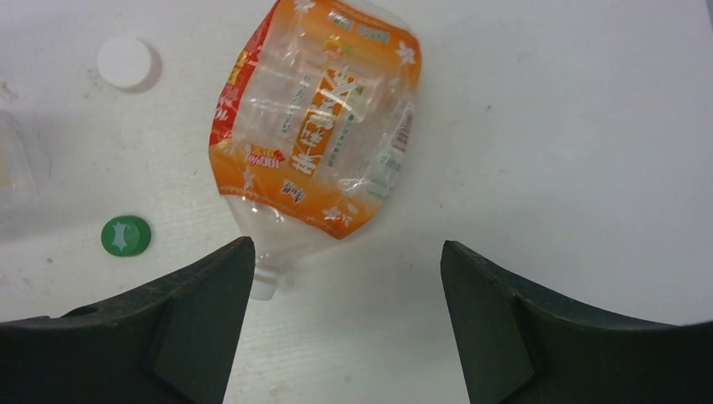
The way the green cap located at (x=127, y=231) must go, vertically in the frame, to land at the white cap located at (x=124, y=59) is up.
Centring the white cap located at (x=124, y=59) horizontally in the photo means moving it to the right.
